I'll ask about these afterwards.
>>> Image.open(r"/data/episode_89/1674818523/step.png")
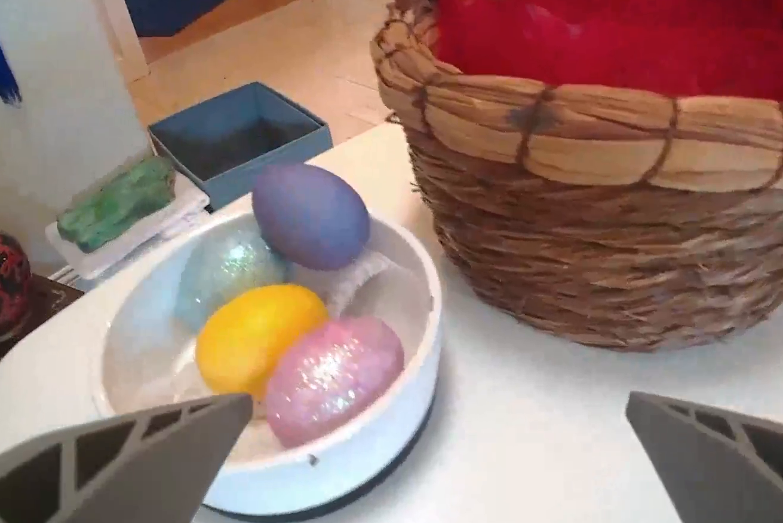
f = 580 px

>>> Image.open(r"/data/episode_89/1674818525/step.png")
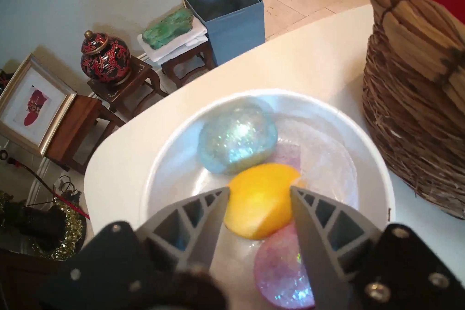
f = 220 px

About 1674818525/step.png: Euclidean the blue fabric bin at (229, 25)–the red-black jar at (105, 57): 581 millimetres
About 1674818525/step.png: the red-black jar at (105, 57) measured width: 202 millimetres
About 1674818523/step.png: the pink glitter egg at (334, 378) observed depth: 195 millimetres
